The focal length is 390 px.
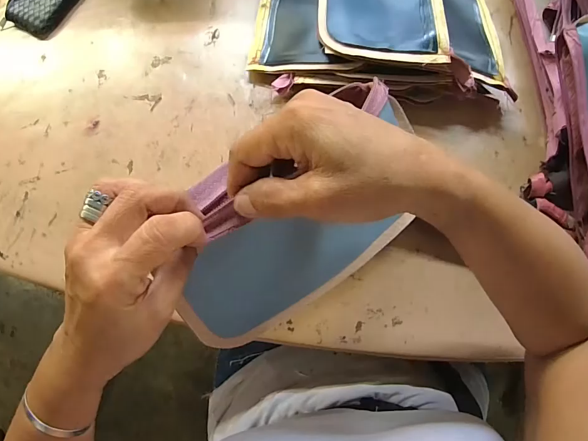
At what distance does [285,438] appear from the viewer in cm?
24.8

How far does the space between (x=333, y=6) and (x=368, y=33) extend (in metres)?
0.05

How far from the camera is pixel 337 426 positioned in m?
0.26

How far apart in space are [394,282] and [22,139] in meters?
0.42

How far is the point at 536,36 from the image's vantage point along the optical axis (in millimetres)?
326

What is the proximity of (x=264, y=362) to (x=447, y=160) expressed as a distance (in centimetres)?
32.5

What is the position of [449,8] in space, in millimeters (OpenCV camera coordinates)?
(177, -216, 341)

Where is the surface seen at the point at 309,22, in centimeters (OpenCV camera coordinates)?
(2.1, -19.5, 34.8)

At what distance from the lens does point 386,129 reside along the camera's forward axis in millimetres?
171

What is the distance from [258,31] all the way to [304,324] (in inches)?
11.34

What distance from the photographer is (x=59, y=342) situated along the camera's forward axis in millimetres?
182

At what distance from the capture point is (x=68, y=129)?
1.163ft

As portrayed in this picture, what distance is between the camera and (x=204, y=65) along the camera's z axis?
0.37m

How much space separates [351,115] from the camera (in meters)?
0.17

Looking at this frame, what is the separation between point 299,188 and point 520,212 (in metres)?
0.12

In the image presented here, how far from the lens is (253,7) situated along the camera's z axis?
382mm

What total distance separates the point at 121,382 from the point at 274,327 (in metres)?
0.91

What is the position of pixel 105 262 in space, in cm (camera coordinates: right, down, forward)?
(-8.2, 2.0, 15.5)
